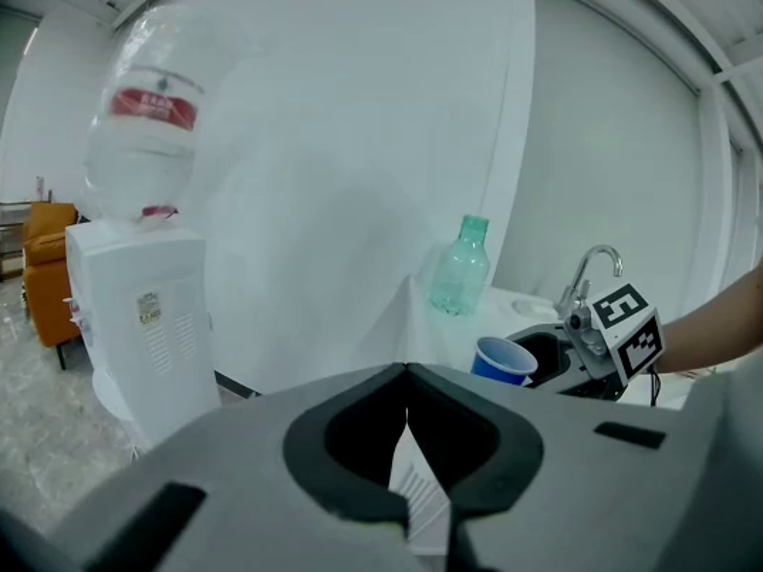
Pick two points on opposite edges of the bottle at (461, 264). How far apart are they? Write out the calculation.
Real size ≈ 12.3 cm
Edge pixels: (440, 258), (488, 272)
Apparent size = sqrt((488 - 440)^2 + (272 - 258)^2) = 50 px
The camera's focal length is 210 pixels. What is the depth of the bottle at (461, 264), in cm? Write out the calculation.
Distance from the camera = focal length * real size / apparent size = 210 * 12.3 / 50 = 51.7 cm
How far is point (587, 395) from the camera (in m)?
0.159
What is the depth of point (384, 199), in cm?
62.3
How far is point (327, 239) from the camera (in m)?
0.654
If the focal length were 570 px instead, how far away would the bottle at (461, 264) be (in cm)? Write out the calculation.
Distance from the camera = focal length * real size / apparent size = 570 * 12.3 / 50 = 140.2 cm
